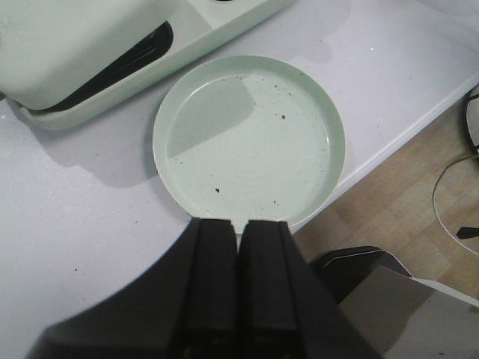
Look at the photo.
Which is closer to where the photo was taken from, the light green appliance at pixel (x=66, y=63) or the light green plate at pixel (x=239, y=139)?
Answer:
the light green appliance
